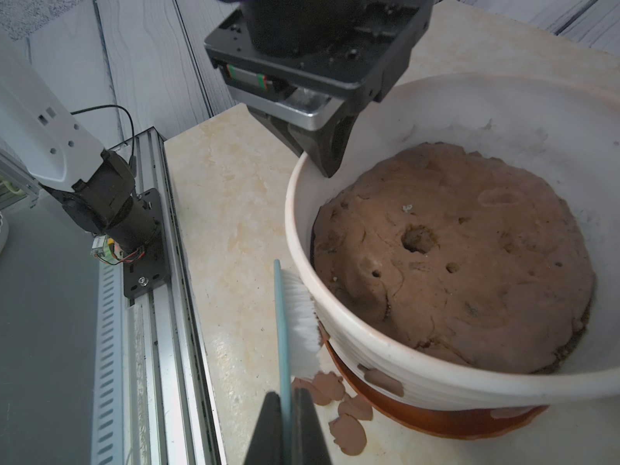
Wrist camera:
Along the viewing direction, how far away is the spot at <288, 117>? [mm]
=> 145 millimeters
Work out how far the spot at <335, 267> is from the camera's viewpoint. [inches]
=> 8 inches
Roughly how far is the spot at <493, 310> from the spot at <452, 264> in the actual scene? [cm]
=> 3 centimeters
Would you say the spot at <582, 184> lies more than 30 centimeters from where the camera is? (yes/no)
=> no
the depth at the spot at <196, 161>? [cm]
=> 49 centimeters
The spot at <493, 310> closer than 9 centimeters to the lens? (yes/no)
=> no
